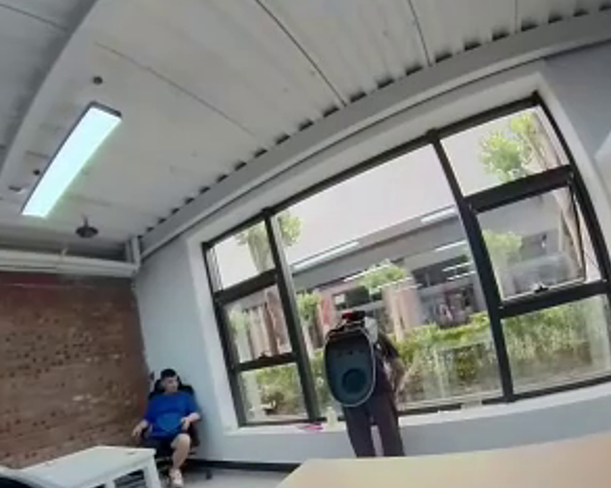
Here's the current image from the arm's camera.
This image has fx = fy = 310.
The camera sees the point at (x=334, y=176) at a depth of 2.88 meters.
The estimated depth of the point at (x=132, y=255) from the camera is 3.33 meters.
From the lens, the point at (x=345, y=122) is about 2.49 meters away.
